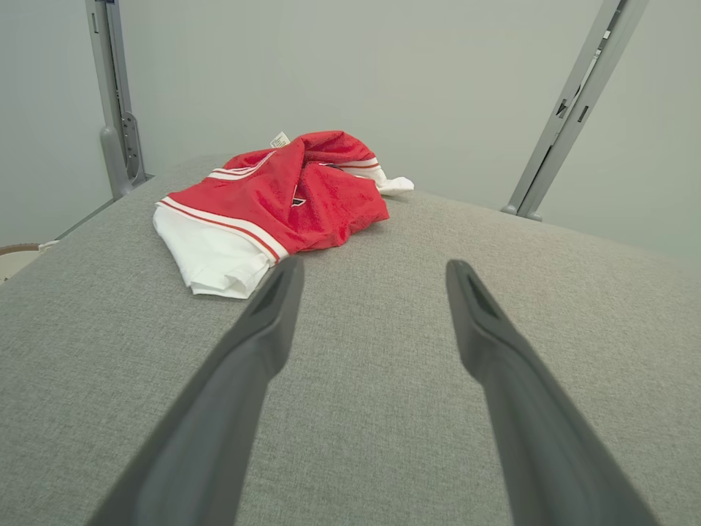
- closer: the garment at 283,198 or the surface at 561,207: the garment at 283,198
- the surface at 387,308 camera depth: 304mm
- the surface at 540,241 distance to camera: 456mm
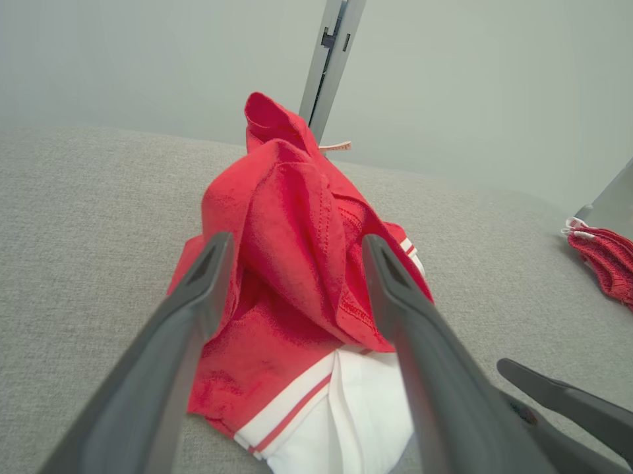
- closer: the surface at 250,189 or the garment at 288,216: the surface at 250,189
- the surface at 289,27 camera depth: 635mm
- the surface at 14,212 distance to camera: 221mm
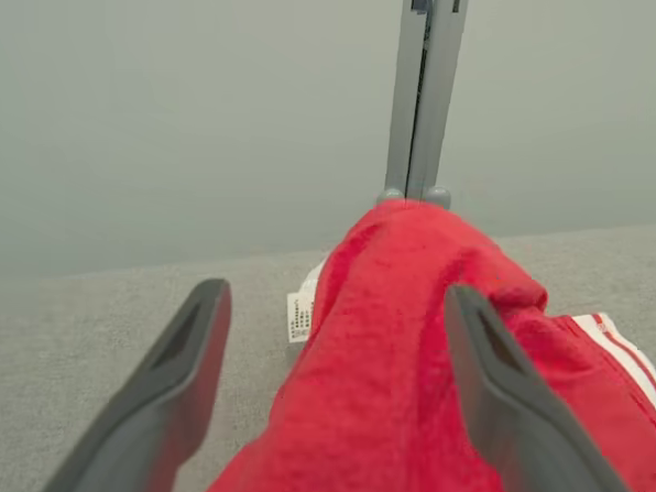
- closer: the surface at 522,170 or the grey post at 424,45: the grey post at 424,45
- the surface at 205,207 camera depth: 703mm
- the surface at 0,469 distance to camera: 224mm
